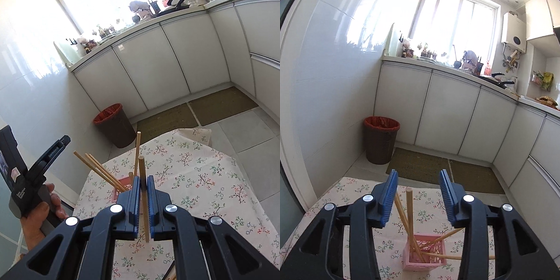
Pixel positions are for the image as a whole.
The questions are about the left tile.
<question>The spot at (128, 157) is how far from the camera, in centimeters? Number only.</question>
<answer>58.8</answer>
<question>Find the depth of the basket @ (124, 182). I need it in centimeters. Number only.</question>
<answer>38.6</answer>
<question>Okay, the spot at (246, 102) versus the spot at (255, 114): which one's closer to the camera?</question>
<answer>spot at (255, 114)</answer>
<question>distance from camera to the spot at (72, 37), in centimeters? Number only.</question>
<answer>113.6</answer>
